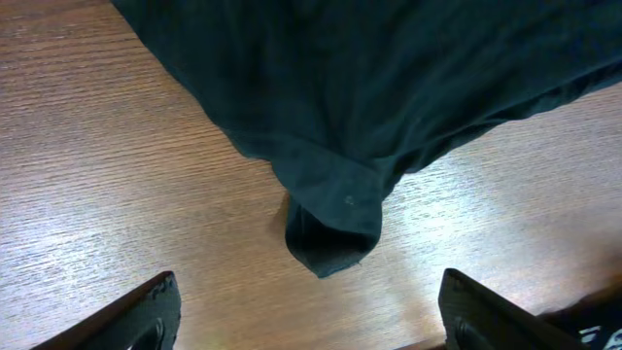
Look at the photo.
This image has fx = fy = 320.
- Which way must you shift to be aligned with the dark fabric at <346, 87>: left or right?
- right
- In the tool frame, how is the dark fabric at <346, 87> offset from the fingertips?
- right by 0.018 m, up by 0.042 m, forward by 0.093 m
